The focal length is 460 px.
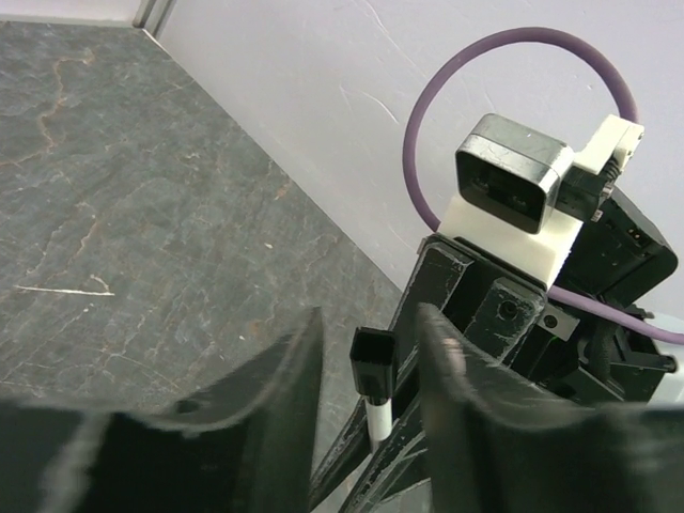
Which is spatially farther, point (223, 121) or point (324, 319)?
point (223, 121)

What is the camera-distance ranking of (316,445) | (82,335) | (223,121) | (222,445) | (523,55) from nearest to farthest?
(222,445) < (82,335) < (316,445) < (523,55) < (223,121)

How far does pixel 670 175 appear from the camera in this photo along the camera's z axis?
0.533 meters

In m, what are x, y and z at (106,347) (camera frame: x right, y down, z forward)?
(-0.187, 0.073, 0.381)

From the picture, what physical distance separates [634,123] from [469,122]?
0.445 metres

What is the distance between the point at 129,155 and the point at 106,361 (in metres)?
0.250

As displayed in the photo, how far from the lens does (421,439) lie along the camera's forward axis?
0.187m

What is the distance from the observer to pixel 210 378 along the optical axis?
41.8 centimetres

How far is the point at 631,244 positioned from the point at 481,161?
11.4 cm

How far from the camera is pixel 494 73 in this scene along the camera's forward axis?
1.869ft

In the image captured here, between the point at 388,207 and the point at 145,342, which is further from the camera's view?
the point at 388,207

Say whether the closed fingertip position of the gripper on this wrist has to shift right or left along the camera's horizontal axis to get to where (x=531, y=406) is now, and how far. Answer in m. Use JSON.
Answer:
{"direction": "right", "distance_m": 0.020}

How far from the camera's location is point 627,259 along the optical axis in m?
0.236

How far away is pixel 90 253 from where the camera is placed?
1.388 ft

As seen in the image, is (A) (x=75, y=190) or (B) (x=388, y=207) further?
(B) (x=388, y=207)

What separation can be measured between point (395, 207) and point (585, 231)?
464mm

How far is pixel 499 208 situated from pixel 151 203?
0.406m

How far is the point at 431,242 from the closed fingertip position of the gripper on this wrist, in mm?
75

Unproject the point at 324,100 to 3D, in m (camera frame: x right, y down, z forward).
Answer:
(-0.024, -0.226, 0.674)

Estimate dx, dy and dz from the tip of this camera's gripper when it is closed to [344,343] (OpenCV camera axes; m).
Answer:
(-0.005, 0.085, 0.404)

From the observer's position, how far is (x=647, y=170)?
541mm

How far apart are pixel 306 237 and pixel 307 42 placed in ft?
0.903

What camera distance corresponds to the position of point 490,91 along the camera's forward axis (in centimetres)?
58.0

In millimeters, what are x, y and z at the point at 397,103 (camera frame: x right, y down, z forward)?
(77, -211, 633)

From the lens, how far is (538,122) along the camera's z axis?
0.570 m

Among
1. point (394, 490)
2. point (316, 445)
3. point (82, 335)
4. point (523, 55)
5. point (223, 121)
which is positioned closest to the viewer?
point (394, 490)

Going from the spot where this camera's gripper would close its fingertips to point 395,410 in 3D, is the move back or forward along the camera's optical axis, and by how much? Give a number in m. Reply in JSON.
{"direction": "forward", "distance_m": 0.042}
